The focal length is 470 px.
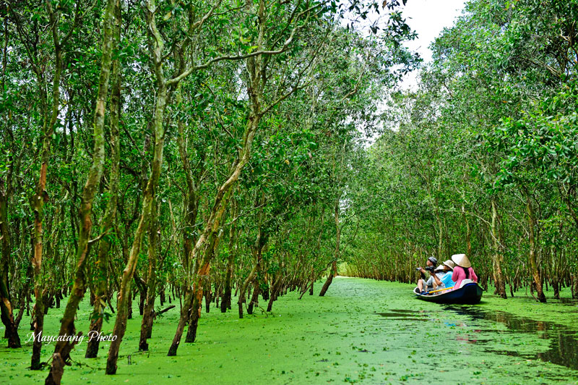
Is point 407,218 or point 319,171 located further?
point 407,218

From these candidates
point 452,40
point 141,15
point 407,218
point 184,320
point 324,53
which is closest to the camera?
point 184,320

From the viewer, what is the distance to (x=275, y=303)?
65.0ft

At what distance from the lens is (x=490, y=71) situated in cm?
1527

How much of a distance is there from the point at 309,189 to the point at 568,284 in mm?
24996

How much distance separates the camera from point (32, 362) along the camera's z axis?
666 cm

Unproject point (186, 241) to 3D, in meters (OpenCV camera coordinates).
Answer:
(-2.05, 0.98, 9.43)

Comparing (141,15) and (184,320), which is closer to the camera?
(184,320)

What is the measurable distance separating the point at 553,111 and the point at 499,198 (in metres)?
10.3

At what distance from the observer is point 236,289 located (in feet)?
74.7

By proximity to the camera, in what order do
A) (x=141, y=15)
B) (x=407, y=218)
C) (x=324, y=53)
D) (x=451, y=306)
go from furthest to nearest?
(x=407, y=218) → (x=451, y=306) → (x=324, y=53) → (x=141, y=15)

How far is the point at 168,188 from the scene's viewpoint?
9.64 meters

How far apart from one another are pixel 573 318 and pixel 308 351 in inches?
311

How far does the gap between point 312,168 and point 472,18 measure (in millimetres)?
9455

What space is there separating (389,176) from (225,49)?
22011 millimetres

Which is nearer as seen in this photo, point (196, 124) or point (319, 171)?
point (196, 124)

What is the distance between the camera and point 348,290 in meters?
30.5

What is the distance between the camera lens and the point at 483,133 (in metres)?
11.6

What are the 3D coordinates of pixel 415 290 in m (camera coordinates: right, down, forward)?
(5.68, 4.41, 21.16)

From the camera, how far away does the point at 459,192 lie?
20109 mm

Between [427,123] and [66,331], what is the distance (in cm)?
2405

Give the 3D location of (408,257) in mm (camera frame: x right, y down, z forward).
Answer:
(9480, 5184, 37219)

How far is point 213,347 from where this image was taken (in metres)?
8.81
